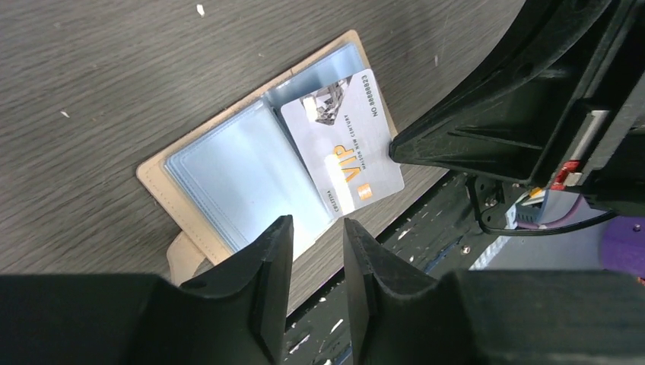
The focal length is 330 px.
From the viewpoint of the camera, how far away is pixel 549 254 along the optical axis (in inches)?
17.99

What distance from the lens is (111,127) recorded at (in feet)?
0.50

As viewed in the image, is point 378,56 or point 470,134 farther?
point 378,56

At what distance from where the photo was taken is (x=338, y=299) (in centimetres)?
25.2

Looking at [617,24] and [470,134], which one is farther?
[470,134]

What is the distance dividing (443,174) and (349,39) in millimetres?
152

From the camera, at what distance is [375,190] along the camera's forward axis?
0.21 metres

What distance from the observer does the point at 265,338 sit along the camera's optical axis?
0.07 meters

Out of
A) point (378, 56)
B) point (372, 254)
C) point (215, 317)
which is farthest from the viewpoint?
point (378, 56)

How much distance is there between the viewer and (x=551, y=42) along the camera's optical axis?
0.487 ft

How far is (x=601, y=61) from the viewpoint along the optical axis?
0.476 feet

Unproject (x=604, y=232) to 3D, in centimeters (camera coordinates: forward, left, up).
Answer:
(56.8, -49.3, -8.5)

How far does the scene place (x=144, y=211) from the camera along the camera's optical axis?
16.7 centimetres

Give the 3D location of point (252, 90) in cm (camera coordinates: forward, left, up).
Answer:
(18.8, 4.0, 5.3)

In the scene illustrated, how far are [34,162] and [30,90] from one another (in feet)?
0.10

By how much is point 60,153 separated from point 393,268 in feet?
0.50

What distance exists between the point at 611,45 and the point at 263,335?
0.18 m

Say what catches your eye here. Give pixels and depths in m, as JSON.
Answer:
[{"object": "card holder", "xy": [228, 163], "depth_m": 0.179}]
